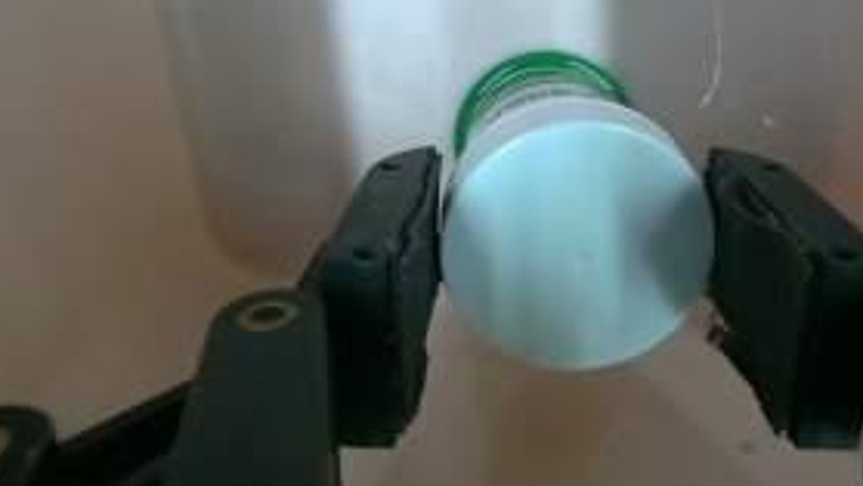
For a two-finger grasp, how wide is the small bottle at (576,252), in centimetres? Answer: 3.3 cm
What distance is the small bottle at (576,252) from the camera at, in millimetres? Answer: 85 mm
